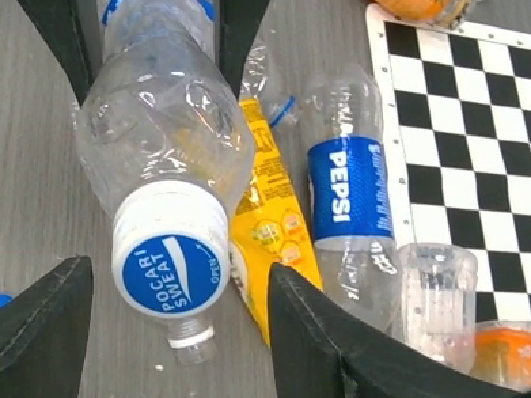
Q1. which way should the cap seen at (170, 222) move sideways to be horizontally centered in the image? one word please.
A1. Right.

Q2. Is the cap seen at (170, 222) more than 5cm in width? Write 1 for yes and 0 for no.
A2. 0

